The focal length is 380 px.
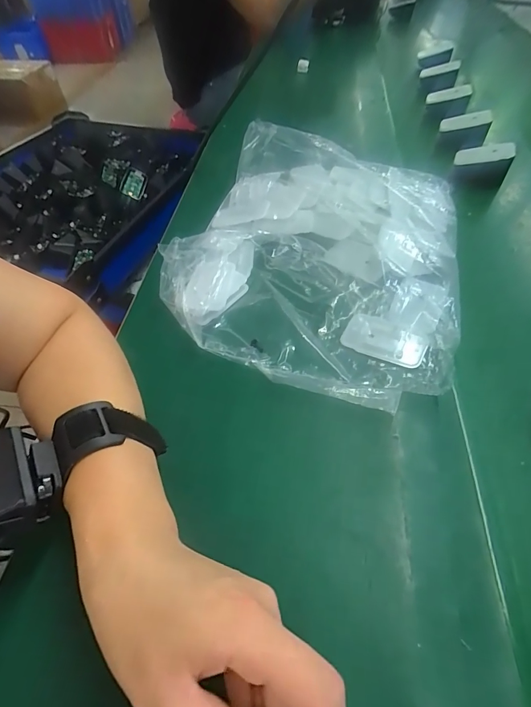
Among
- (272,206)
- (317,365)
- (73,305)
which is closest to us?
(73,305)

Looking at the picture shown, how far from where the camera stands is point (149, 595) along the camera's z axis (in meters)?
0.159

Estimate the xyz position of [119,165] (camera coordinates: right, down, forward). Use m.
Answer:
(-0.316, -0.408, 0.820)

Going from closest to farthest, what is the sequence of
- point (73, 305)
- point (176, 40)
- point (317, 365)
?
1. point (73, 305)
2. point (317, 365)
3. point (176, 40)

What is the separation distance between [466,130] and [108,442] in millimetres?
604

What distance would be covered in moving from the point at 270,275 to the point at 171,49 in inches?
35.05

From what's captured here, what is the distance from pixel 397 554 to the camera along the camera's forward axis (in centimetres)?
22.9

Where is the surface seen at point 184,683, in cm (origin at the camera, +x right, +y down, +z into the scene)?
(-3.1, 12.7, 14.6)

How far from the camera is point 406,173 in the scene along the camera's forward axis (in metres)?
0.460

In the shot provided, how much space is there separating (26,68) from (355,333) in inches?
97.14

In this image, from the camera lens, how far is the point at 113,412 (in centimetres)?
23.3

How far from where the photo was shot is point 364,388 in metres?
0.296

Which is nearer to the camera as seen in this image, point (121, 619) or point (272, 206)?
point (121, 619)

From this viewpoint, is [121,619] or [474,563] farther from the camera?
[474,563]

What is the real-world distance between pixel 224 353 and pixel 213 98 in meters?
0.954

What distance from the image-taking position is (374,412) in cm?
27.8

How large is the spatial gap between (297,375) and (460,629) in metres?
0.187

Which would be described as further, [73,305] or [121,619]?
[73,305]

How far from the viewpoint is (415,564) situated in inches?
8.85

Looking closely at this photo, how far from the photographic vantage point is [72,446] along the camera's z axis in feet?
0.685

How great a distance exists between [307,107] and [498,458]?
0.786m

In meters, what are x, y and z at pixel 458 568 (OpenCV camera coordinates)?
(0.113, 0.126, 0.222)

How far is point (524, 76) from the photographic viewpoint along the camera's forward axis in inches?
39.27
